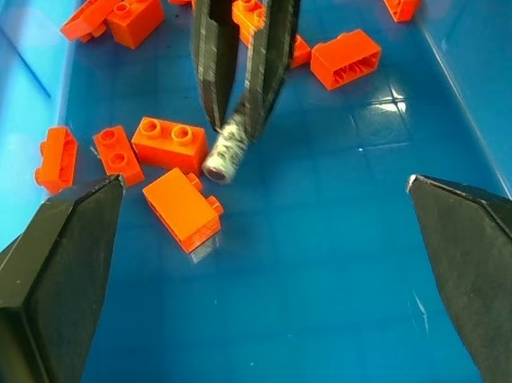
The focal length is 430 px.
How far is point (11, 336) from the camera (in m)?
0.060
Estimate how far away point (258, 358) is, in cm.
16.3
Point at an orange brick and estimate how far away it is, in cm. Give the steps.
Pixel: (116, 152)
Endpoints: (103, 164), (132, 151)
Apparent size = √((132 − 103)² + (164 − 151)²) = 32 px
Actual size ≈ 1.5 cm
Depth = focal length × actual size ÷ apparent size = 430 × 1.5 ÷ 32 = 20.2 cm
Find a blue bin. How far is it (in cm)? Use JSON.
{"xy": [314, 305], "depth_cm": 17.2}
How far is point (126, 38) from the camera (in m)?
0.250
